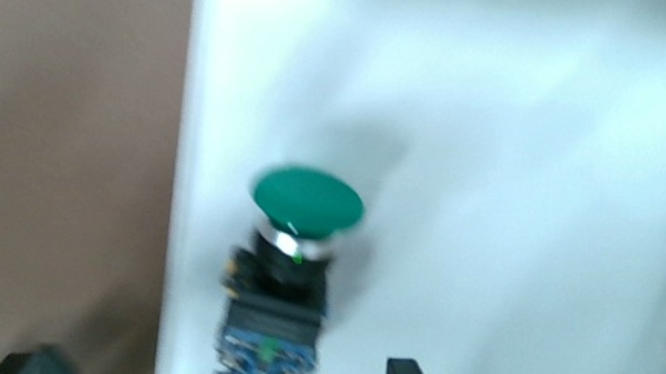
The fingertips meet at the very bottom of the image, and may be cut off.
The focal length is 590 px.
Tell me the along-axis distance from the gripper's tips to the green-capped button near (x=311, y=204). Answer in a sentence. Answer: Along the gripper's pointing direction, the green-capped button near (x=311, y=204) lies ahead of the fingertips by 2.2 inches.
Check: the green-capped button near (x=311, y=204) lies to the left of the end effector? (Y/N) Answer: N
